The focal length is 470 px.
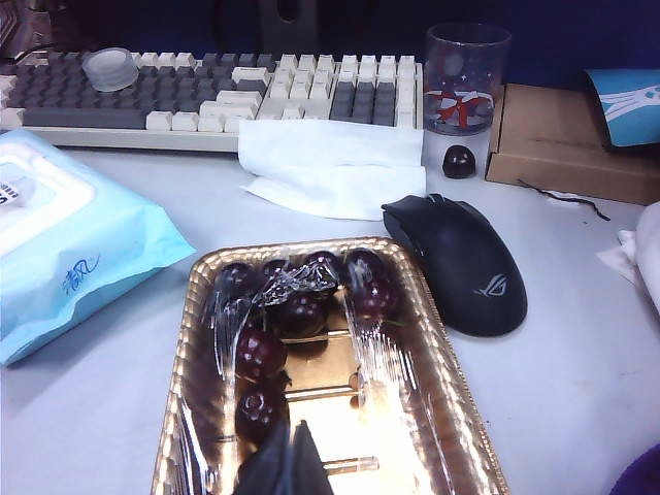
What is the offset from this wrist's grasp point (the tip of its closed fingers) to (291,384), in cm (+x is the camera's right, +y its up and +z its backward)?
(-1.5, -3.8, -16.0)

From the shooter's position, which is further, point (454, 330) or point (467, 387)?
point (454, 330)

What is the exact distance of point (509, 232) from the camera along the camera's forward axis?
36.0 cm

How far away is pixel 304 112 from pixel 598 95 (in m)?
0.267

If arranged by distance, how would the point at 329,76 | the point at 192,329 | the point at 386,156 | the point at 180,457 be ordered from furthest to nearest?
the point at 329,76 > the point at 386,156 > the point at 192,329 > the point at 180,457

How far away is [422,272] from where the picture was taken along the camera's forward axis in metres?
0.294

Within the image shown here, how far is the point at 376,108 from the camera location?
0.420 m

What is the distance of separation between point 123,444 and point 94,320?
0.298ft

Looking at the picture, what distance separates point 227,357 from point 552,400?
174 mm

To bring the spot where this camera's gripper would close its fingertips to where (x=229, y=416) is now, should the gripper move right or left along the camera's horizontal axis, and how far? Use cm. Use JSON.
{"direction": "left", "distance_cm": 4.4}

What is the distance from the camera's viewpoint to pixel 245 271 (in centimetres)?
29.0

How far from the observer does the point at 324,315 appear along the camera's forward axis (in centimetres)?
27.7

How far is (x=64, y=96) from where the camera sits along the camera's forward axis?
0.454 m

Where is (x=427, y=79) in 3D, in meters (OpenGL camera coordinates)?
(0.092, 0.167, -0.473)

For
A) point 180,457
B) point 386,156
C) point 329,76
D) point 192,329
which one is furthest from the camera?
point 329,76

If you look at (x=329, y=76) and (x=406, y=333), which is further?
(x=329, y=76)

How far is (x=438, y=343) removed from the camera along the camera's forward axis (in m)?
0.251

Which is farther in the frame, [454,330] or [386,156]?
[386,156]

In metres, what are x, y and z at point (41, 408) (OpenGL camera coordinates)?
(-0.153, -0.084, -0.244)

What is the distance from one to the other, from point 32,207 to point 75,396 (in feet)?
0.405

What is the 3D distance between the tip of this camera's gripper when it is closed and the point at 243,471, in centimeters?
13.6

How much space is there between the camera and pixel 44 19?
1.721ft

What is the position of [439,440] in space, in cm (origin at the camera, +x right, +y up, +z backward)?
(4.9, -9.2, -22.2)

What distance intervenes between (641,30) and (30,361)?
1.913 ft

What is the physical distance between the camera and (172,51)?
1.934 ft

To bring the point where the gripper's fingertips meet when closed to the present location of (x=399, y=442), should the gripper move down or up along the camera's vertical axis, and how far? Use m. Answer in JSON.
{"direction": "down", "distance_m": 0.059}

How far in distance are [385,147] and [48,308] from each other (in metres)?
0.263
